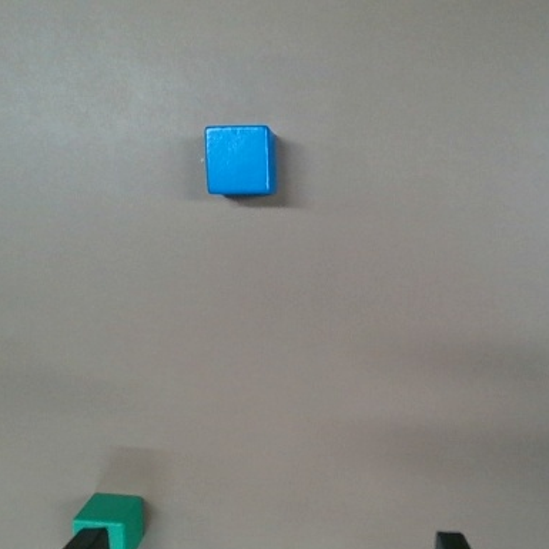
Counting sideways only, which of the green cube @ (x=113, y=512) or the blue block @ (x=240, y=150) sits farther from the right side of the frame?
The green cube

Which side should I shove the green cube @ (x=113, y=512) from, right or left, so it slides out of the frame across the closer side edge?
Right

